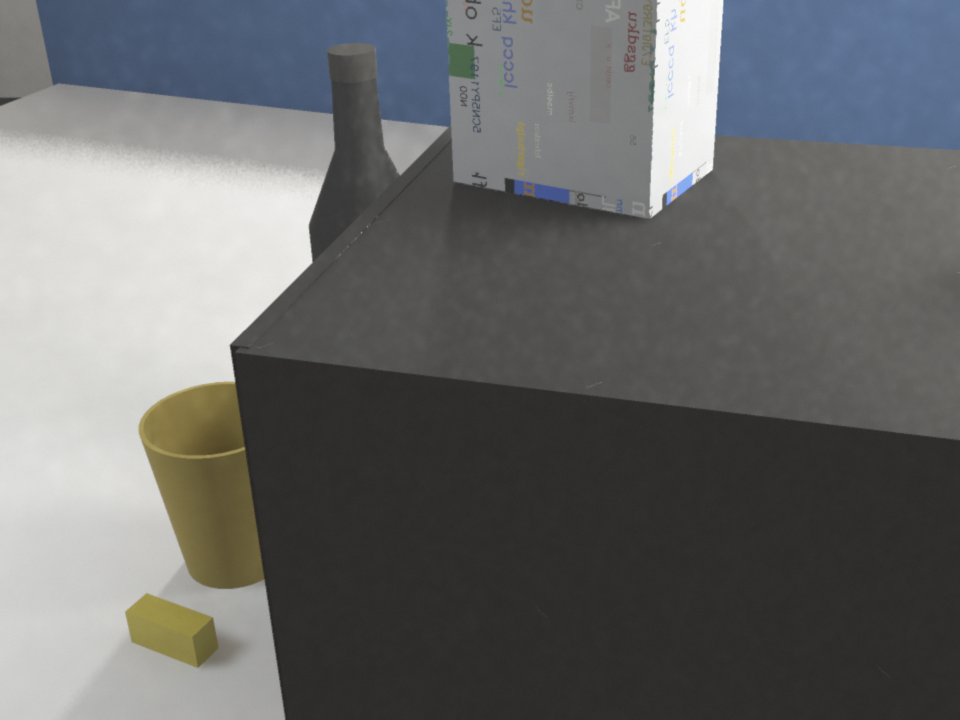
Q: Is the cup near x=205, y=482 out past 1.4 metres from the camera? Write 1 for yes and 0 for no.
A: 0
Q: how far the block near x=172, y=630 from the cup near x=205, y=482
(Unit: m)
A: 0.087
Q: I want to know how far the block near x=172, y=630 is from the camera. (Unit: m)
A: 0.701
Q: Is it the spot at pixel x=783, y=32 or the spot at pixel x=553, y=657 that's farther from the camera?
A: spot at pixel x=783, y=32
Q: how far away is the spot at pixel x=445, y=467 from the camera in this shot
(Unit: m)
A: 0.395
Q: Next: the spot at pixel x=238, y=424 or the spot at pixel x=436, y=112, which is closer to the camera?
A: spot at pixel x=238, y=424
